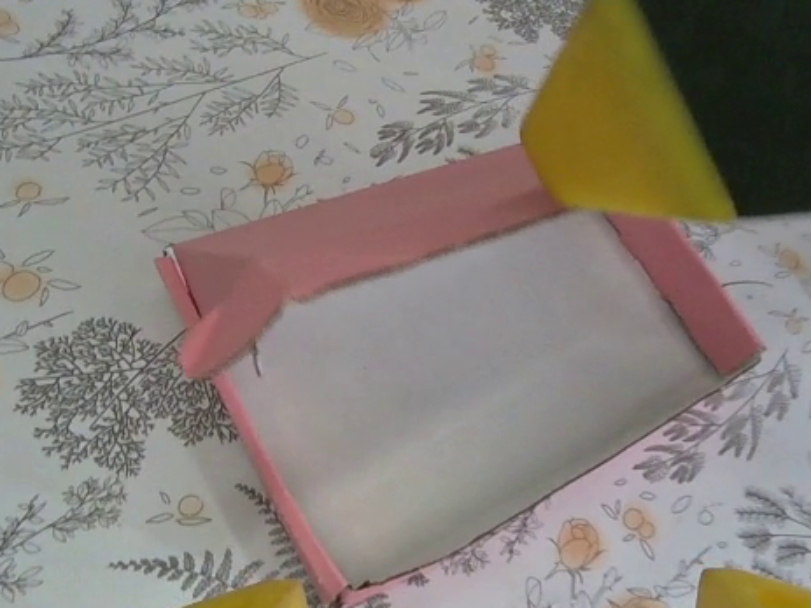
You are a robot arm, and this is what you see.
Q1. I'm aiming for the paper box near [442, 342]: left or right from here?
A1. left

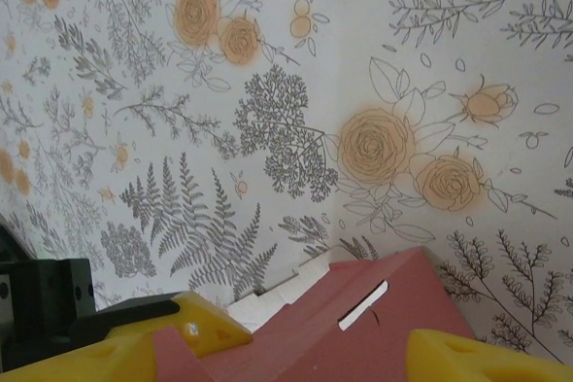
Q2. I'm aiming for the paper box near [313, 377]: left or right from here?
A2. right

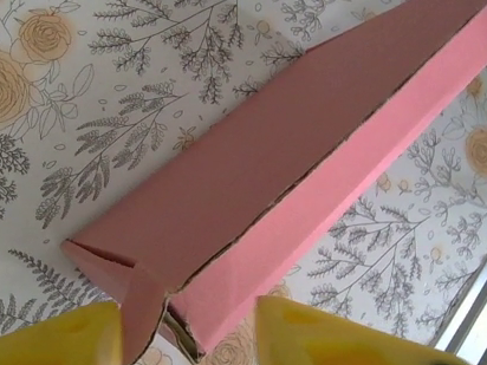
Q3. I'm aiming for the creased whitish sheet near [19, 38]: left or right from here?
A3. left

